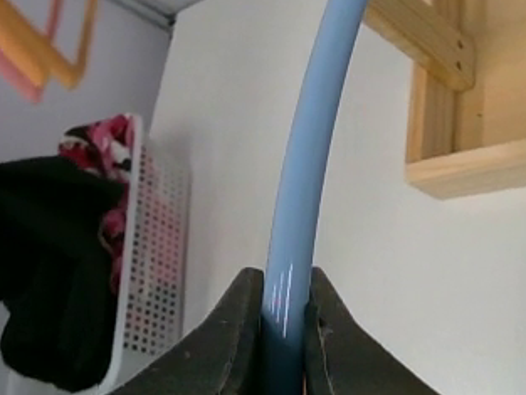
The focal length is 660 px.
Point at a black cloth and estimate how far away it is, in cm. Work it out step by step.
Pixel: (21, 221)
Endpoints: (9, 365), (19, 162)
Span in pixels = sqrt((19 - 9)**2 + (365 - 162)**2) = 203 px
Real span ~ 21.5 cm
Distance = focal length * real span / span in pixels = 660 * 21.5 / 203 = 69.9 cm
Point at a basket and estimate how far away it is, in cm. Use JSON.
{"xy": [152, 279], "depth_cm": 74.4}
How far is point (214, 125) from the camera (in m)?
0.875
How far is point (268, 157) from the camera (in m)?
0.765
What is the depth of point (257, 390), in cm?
10.8
